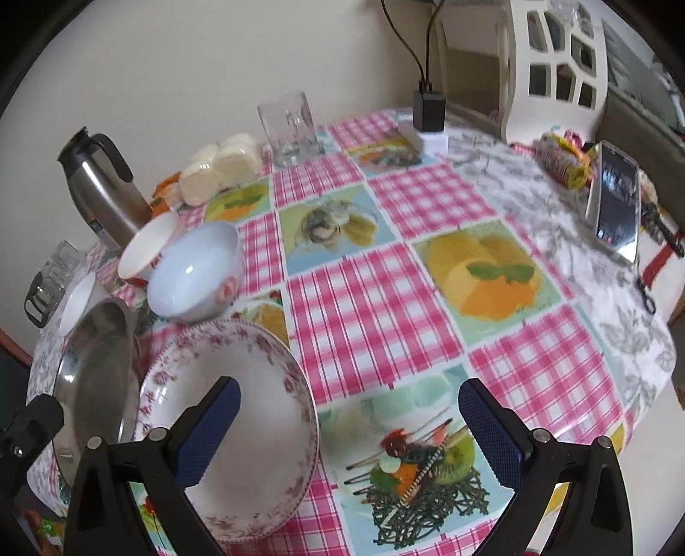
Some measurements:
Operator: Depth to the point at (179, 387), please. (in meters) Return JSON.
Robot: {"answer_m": 0.200}
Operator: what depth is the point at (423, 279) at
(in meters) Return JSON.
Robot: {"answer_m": 0.225}
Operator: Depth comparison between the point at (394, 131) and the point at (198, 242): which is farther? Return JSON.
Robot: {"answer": "point at (394, 131)"}
